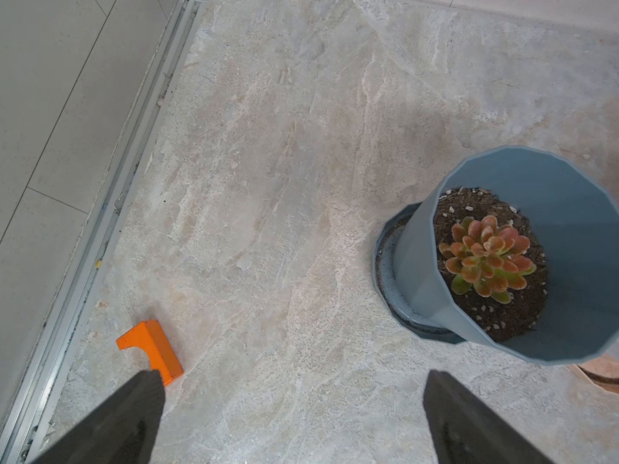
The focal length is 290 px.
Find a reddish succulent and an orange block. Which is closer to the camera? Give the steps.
Reddish succulent: pixel (486, 258), depth ~ 22.4 cm
Orange block: pixel (154, 347), depth ~ 26.8 cm
Comparison: 22.4 < 26.8
Closer: reddish succulent
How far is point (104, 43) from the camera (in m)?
0.349
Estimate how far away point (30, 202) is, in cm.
30.0
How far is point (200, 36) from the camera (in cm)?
39.5
